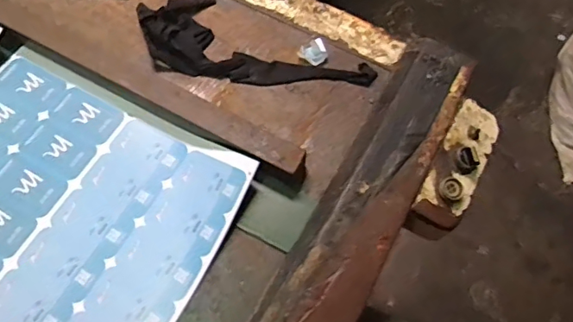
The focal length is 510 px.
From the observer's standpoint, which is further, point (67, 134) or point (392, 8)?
point (392, 8)

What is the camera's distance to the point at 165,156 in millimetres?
648

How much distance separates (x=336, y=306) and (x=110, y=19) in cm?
50.5

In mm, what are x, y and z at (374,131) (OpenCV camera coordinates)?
(111, -38, 647)

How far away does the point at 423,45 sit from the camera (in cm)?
71.1

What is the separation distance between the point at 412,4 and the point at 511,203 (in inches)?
31.07

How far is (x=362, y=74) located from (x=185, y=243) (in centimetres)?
32.3

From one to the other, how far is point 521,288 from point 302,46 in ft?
3.233

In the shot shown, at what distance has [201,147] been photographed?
0.641 meters

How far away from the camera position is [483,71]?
164.1 centimetres

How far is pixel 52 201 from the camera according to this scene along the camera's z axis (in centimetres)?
62.9

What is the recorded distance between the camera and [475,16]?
1.678 metres

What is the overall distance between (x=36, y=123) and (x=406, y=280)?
982 mm

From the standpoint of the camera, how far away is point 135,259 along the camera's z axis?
0.599 metres

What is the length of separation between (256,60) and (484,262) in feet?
3.084

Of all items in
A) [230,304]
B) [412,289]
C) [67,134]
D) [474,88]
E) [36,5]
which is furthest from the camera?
[474,88]

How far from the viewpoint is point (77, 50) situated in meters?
0.671

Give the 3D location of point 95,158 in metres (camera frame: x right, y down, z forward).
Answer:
(-0.239, -0.005, 0.652)

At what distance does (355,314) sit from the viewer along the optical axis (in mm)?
563

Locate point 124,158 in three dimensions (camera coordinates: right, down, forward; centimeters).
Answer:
(-20.2, -0.5, 65.1)

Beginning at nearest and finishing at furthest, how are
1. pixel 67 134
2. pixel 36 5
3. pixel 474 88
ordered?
pixel 67 134 < pixel 36 5 < pixel 474 88

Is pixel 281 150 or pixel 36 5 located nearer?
pixel 281 150

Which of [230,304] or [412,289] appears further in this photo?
[412,289]
